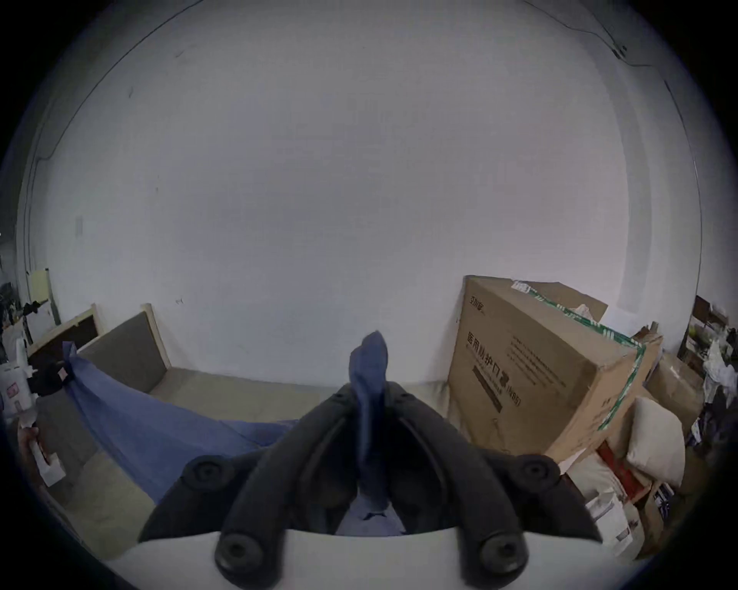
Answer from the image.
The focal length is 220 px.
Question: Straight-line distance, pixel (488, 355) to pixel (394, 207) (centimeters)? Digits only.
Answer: 57.8

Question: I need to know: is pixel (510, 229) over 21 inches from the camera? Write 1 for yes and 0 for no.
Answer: 1

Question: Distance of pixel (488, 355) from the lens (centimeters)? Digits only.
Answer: 61.0

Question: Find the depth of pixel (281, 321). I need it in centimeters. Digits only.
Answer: 82.2

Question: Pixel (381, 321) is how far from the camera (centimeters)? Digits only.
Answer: 83.4

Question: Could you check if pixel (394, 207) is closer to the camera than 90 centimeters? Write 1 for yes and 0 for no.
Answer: 1

